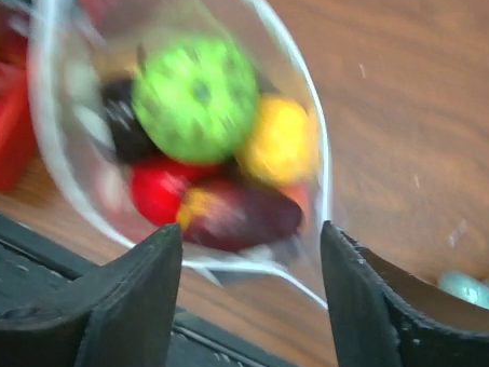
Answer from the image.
Should I advise someone starting from the yellow fruit at [280, 152] to search to the right in the image for the green fruit at [195, 96]? no
A sideways reach starts at the green fruit at [195, 96] and ends at the yellow fruit at [280, 152]. Which image direction is that, left or right? right
Which is nearer to bumping into the bottom border of the picture: the yellow fruit at [280, 152] or the green fruit at [195, 96]? the yellow fruit
